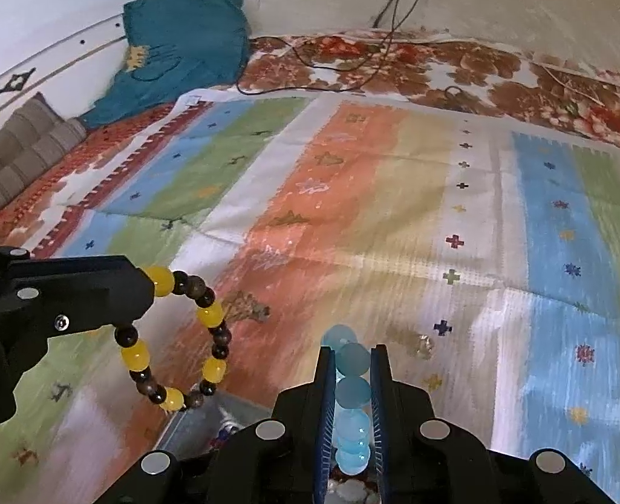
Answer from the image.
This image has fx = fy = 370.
(1) What's the camera's distance to pixel (371, 76) in inches? No need to be exact. Number only.
Solution: 29
(2) Check if pixel (106, 57) is closer to camera than pixel (575, 400). (Y/N)
Solution: N
(3) Depth of pixel (207, 126) minus depth of pixel (385, 462) in inches? No need to be exact. Number only.
Solution: 24
(4) Which of pixel (135, 424) and pixel (185, 144) is at the greater distance from the camera?
Solution: pixel (185, 144)
(5) What's the 3D distance pixel (106, 57) to pixel (135, 424) in inches? No need to be exact. Number only.
Solution: 44
(6) Determine the distance from pixel (385, 462) to pixel (575, 400). Report lengths in inches. No need to be exact. Number only.
Solution: 11
